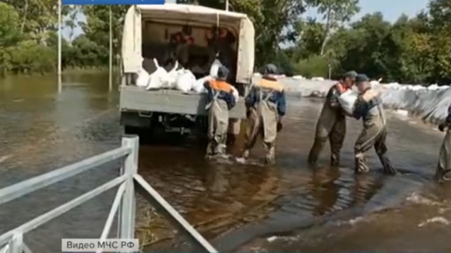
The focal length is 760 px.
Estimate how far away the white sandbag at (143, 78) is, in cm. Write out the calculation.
Opposite edges: (142, 66), (139, 86)
Real size: about 33.8 cm
Size in the image = sqrt((142 - 139)^2 + (86 - 66)^2) = 20 px
Distance from the camera = focal length * real size / size in the image = 760 * 33.8 / 20 = 1284.4 cm
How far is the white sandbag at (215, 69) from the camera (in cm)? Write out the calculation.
Opposite edges: (219, 59), (211, 76)
Real size: about 34.3 cm
Size in the image = sqrt((219 - 211)^2 + (76 - 59)^2) = 19 px
Distance from the camera = focal length * real size / size in the image = 760 * 34.3 / 19 = 1372.0 cm
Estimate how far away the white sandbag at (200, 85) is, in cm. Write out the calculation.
Opposite edges: (208, 75), (197, 93)
Real size: about 34.1 cm
Size in the image = sqrt((208 - 197)^2 + (93 - 75)^2) = 21 px
Distance from the camera = focal length * real size / size in the image = 760 * 34.1 / 21 = 1234.1 cm
